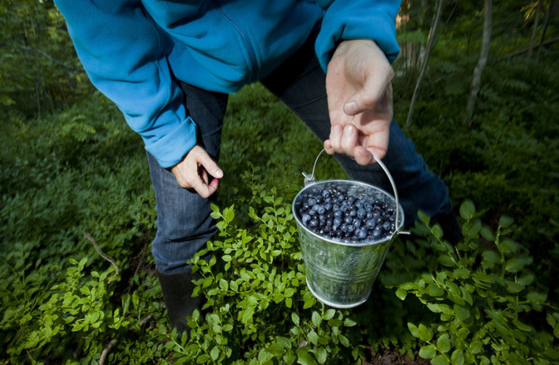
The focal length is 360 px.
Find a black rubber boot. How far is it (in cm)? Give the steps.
Location: (179, 297)
Endpoints: (175, 272), (183, 331)
Size in the image = √((183 − 175)² + (331 − 272)²) = 60 px
Physical size ≈ 14.7 cm
Depth = focal length × physical size ÷ size in the image = 360 × 14.7 ÷ 60 = 88.2 cm
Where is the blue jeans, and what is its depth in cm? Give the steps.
Location: (314, 113)
Endpoints: (153, 186), (408, 139)
Size in the image = √((408 − 153)² + (186 − 139)²) = 259 px
Physical size ≈ 59.6 cm
Depth = focal length × physical size ÷ size in the image = 360 × 59.6 ÷ 259 = 82.8 cm
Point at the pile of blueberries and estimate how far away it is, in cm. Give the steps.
Location: (345, 214)
Endpoints: (299, 207), (395, 225)
Size in the image = √((395 − 299)² + (225 − 207)²) = 98 px
Physical size ≈ 16.1 cm
Depth = focal length × physical size ÷ size in the image = 360 × 16.1 ÷ 98 = 59.1 cm
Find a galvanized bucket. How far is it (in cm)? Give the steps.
Location: (344, 258)
Endpoints: (335, 307), (375, 156)
Size in the image = √((375 − 335)² + (307 − 156)²) = 156 px
Physical size ≈ 25.3 cm
Depth = focal length × physical size ÷ size in the image = 360 × 25.3 ÷ 156 = 58.4 cm
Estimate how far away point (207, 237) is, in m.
0.858
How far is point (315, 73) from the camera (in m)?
0.812
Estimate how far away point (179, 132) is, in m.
0.733
